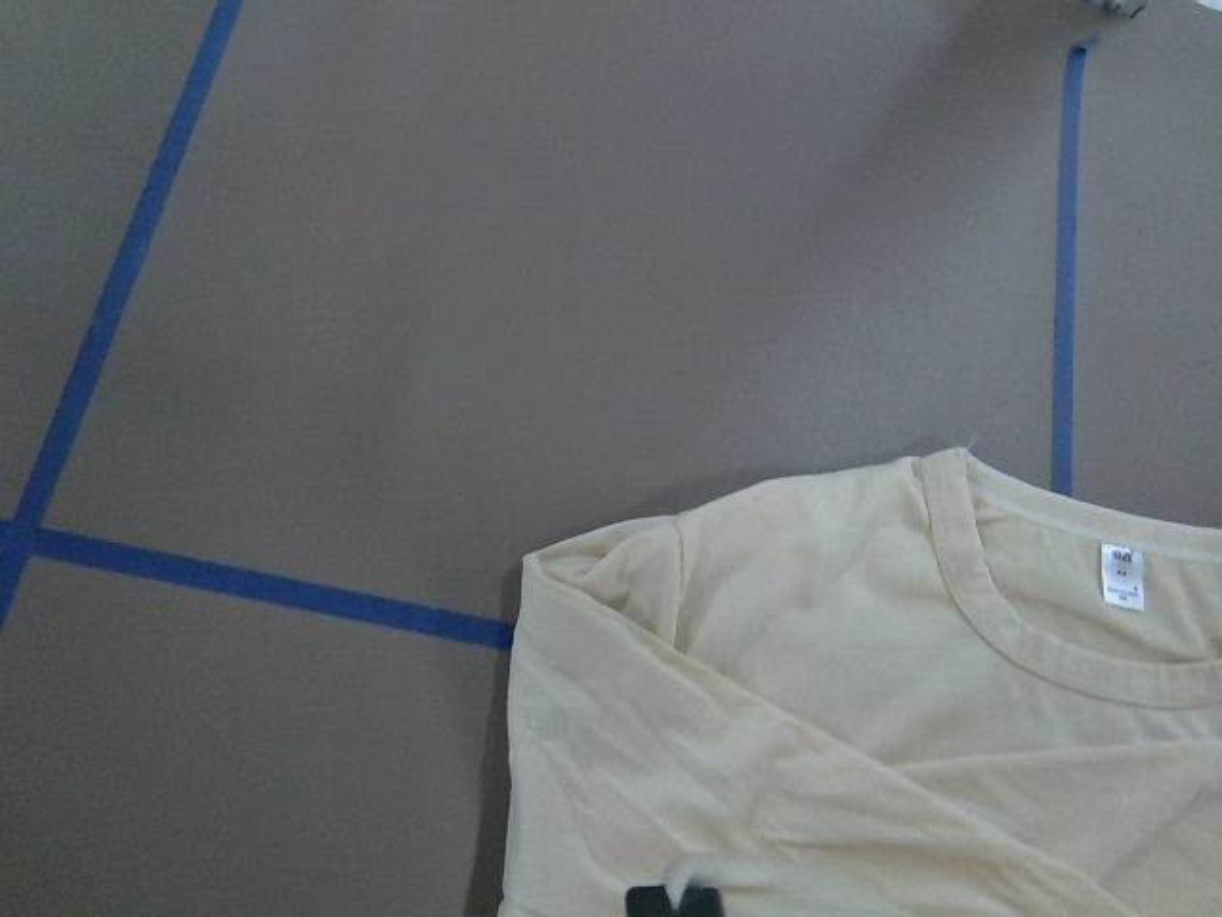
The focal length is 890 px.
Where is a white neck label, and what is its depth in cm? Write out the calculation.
Position in the image: (1121, 562)
Edge pixels: (1122, 545), (1122, 606)
Apparent size = 606 - 545 = 61 px
Actual size ≈ 2.6 cm
Depth = focal length · actual size / apparent size = 890 · 2.6 / 61 = 37.9 cm
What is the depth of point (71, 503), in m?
0.315
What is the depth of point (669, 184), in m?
0.397
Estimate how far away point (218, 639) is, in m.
0.312
